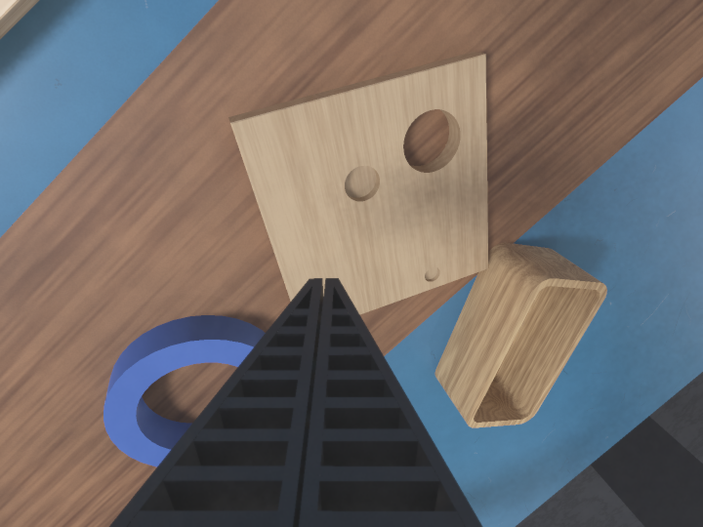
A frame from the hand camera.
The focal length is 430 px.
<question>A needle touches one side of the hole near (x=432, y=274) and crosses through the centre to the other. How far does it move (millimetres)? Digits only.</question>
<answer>11</answer>
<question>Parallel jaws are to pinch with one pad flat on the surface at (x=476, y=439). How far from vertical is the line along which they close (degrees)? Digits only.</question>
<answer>0</answer>
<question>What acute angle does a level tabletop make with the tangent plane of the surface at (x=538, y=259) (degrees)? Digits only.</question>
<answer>90</answer>
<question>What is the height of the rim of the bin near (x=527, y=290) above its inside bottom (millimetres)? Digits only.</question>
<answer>45</answer>
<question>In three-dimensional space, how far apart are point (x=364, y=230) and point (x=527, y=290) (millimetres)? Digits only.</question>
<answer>112</answer>
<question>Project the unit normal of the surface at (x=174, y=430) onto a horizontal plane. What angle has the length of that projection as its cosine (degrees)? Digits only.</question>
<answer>0</answer>
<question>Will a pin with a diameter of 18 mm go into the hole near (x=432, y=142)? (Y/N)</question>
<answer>Y</answer>
